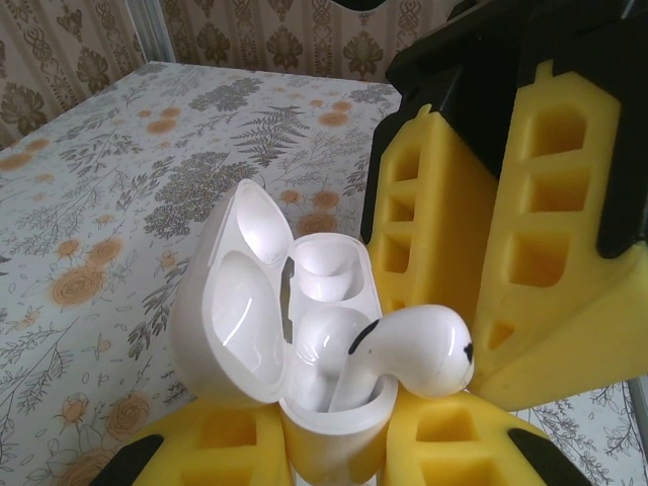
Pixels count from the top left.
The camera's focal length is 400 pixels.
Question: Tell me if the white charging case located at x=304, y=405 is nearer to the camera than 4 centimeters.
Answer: No

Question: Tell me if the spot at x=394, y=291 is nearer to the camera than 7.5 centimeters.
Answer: No

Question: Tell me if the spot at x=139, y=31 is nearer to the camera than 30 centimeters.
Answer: No

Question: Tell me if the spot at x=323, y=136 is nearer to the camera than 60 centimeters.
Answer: Yes

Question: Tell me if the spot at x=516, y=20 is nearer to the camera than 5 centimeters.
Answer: No

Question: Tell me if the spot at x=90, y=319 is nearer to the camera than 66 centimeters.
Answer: Yes

